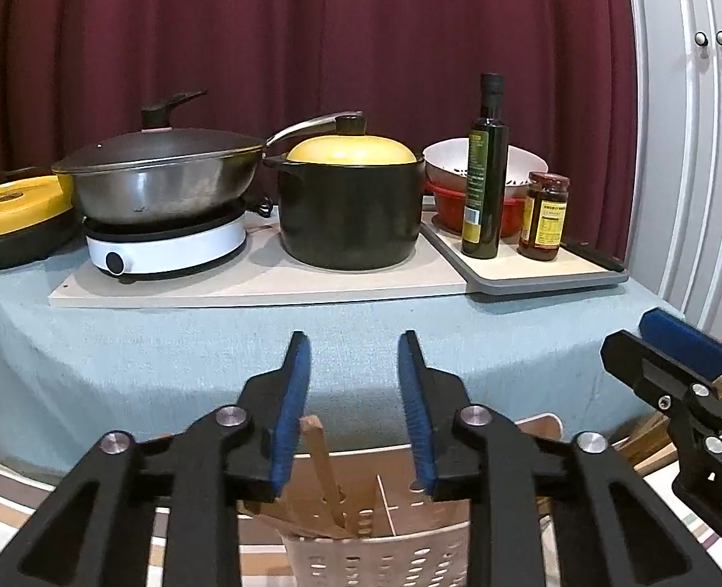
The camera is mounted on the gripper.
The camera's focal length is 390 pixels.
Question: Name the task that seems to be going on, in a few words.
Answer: Handling kitchen utensils in a basket

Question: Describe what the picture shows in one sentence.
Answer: A black gripper with blue pads is held over a perforated beige basket containing wooden utensils, in front of a cloth-covered surface with pots, a white hot plate, bowls, a dark bottle and a jar, backed by a maroon curtain.

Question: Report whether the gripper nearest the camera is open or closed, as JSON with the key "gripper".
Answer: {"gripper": "open"}

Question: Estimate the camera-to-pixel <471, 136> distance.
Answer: 487 millimetres

